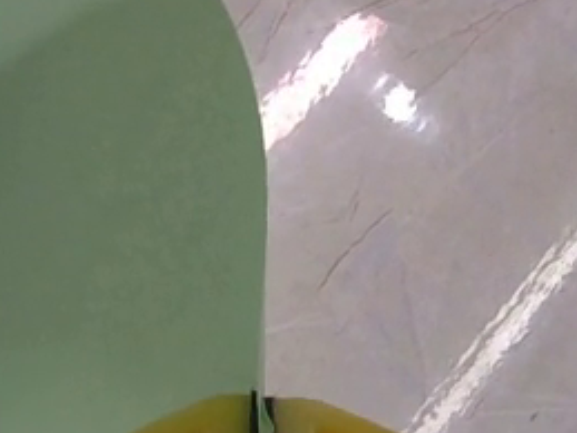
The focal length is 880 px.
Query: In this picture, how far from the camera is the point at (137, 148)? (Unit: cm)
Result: 12.2 cm.
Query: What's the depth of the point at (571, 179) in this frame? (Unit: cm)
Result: 17.3 cm.
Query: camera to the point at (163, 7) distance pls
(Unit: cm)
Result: 11.9 cm.
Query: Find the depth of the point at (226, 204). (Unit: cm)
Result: 13.3 cm.
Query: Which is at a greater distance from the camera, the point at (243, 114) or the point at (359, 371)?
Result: The point at (359, 371).
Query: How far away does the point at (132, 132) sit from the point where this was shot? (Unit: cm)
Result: 12.1 cm.
